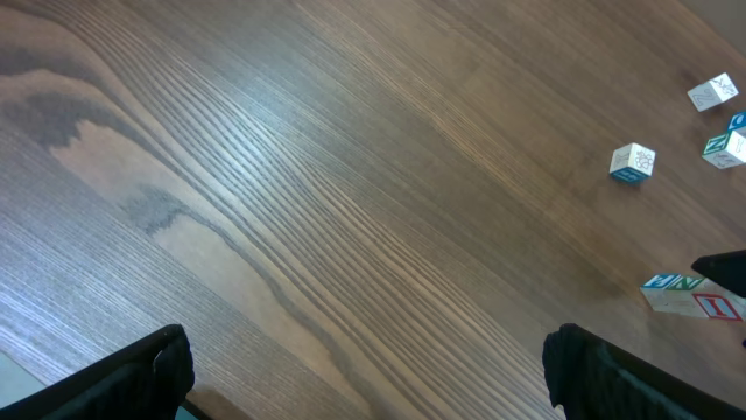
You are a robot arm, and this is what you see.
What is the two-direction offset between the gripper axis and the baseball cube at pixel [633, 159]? 287 millimetres right / 59 millimetres down
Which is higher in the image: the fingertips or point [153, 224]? point [153, 224]
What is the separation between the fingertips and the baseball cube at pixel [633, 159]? 441 millimetres
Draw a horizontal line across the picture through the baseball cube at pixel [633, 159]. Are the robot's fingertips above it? no
